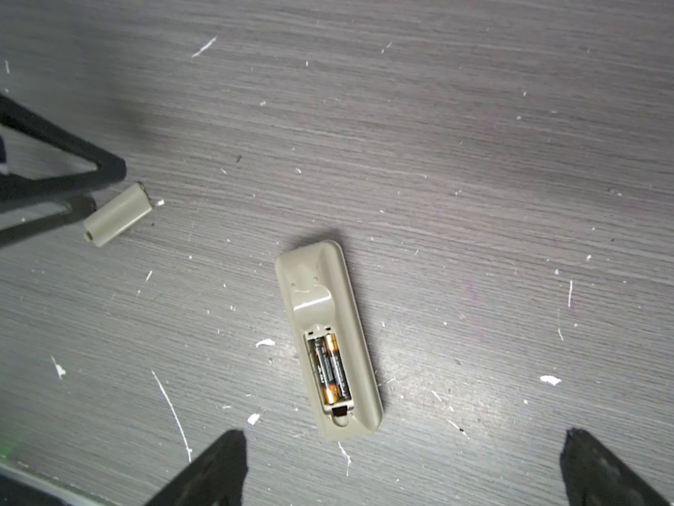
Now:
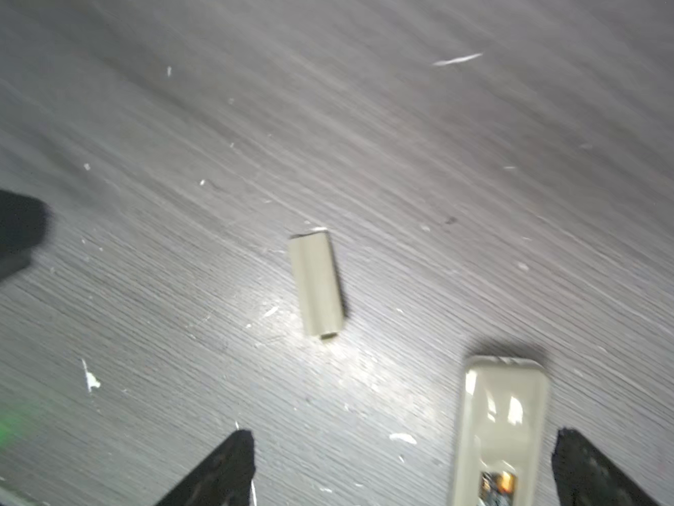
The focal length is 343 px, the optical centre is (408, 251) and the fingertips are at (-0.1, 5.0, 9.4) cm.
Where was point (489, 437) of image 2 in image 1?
[300, 306]
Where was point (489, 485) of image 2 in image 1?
[319, 351]
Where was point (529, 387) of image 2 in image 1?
[316, 255]
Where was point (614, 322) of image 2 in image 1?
[382, 186]
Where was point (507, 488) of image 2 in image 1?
[333, 348]
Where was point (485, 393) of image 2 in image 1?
[284, 271]
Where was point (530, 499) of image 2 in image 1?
[359, 355]
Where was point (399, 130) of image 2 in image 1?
[185, 111]
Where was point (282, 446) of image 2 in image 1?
[186, 379]
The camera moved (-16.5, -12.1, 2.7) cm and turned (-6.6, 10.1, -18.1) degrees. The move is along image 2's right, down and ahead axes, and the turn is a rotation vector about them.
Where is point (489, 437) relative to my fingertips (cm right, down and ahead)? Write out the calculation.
Match in image 1: (300, 306)
Lens distortion: small
Without the rotation = (300, 306) rotated by (6.6, -10.1, 18.1) degrees = (224, 221)
Parallax in x = 224 - 489 = -265 px
Pixels from centre = 224 - 408 = -184 px
Depth = (focal length * move right - pixels from centre * move ahead) / parallax = (343 * (-16.5) - (-184) * 2.7) / (-265) = (-5659.5 - (-496.8)) / (-265) = -5162.7 / (-265) = 19.5 cm
Right of the camera: about 4.7 cm
Down from the camera: about 9.9 cm
Offset = (right, down, depth) - fingertips = (4.7, 9.9, 19.5) - (-0.1, 5.0, 9.4) = (4.8, 4.9, 10.1) cm
Between the fingers? no
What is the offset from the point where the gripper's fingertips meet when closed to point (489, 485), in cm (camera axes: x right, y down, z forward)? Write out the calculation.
Match in image 1: (319, 351)
Lens distortion: small
Without the rotation = (319, 351) rotated by (6.6, -10.1, 18.1) degrees = (232, 272)
Parallax in x = 232 - 489 = -257 px
Pixels from centre = 232 - 408 = -176 px
Depth = (focal length * move right - pixels from centre * move ahead) / parallax = (343 * (-16.5) - (-176) * 2.7) / (-257) = (-5659.5 - (-475.2)) / (-257) = -5184.3 / (-257) = 20.2 cm
Right of the camera: about 4.8 cm
Down from the camera: about 12.9 cm
Offset = (right, down, depth) - fingertips = (4.8, 12.9, 20.2) - (-0.1, 5.0, 9.4) = (4.9, 7.9, 10.8) cm
Between the fingers? no
